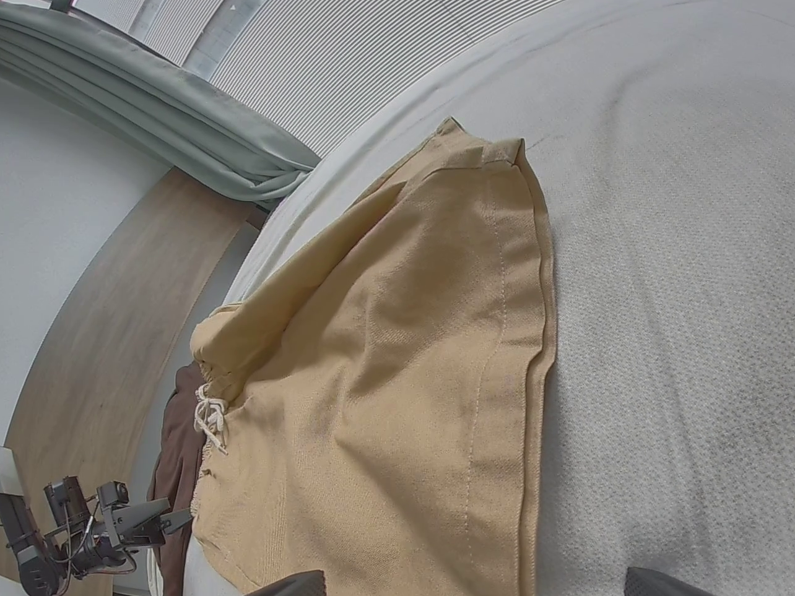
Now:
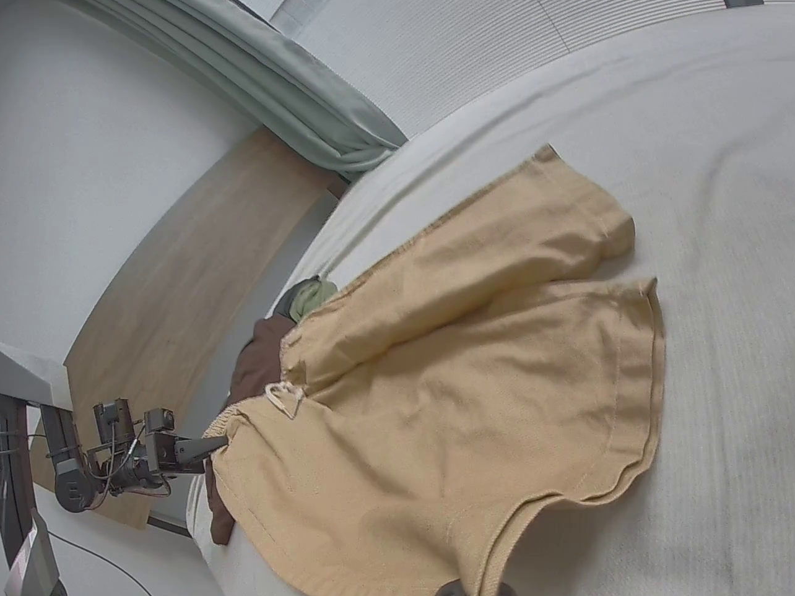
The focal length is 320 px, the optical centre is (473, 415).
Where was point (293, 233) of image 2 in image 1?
[215, 272]
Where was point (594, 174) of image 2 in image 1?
[485, 139]
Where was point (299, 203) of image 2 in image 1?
[219, 240]
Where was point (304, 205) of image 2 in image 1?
[224, 241]
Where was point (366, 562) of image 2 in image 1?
out of view
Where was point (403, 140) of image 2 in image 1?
[317, 160]
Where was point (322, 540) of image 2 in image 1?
out of view
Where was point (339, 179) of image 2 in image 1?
[257, 209]
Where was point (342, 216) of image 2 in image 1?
[261, 246]
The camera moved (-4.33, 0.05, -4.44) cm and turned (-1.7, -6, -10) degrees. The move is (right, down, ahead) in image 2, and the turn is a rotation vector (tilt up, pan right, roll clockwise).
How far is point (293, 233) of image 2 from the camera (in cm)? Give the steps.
Same point in image 1: (215, 272)
Lens distortion: too large to triangulate
Estimated depth ≈ 100.4 cm
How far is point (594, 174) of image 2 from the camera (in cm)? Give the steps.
Same point in image 1: (485, 139)
Lens distortion: too large to triangulate
Estimated depth ≈ 24.7 cm
